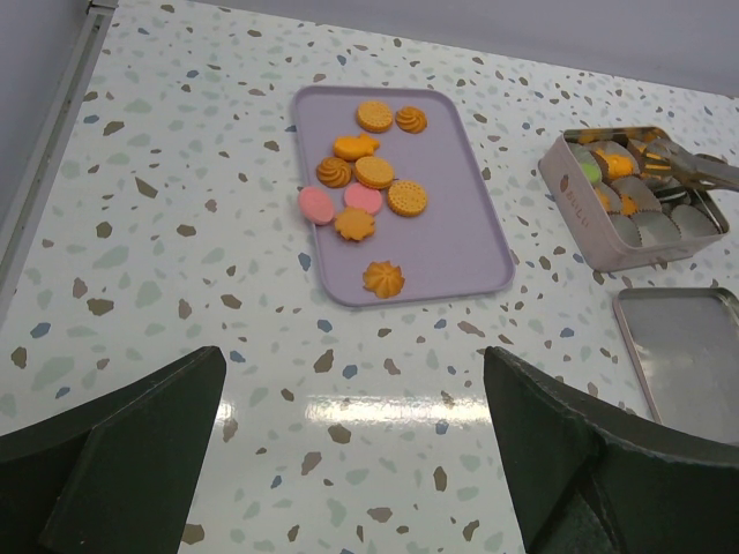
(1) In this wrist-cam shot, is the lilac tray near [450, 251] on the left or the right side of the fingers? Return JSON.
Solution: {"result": "right"}
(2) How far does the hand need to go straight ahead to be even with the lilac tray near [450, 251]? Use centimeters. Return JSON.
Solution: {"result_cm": 28.5}
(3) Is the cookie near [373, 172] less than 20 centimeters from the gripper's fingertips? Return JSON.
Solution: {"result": false}
